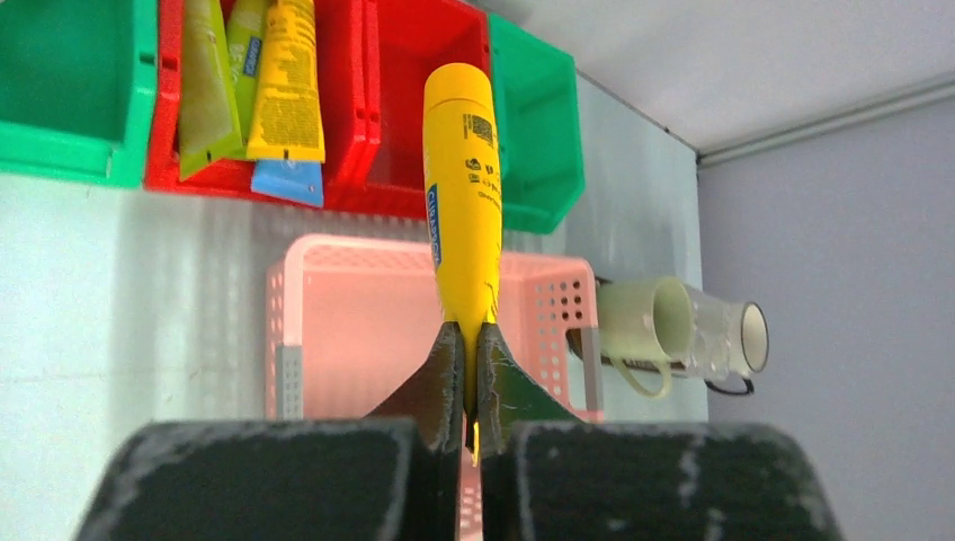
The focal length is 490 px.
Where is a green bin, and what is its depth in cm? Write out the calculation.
Location: (532, 68)
Opposite edges: (530, 35), (546, 233)
Span in the image = sqrt((546 - 530)^2 + (233 - 35)^2) = 199 px
True span: about 19.2 cm
Distance from the camera = focal length * true span / span in the image = 490 * 19.2 / 199 = 47.3 cm
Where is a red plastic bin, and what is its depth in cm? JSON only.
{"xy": [223, 179], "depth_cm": 30.4}
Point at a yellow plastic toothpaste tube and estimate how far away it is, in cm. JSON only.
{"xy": [286, 138], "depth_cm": 30.4}
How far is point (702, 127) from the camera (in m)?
0.82
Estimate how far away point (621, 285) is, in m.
0.53
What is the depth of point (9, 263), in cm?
26.1
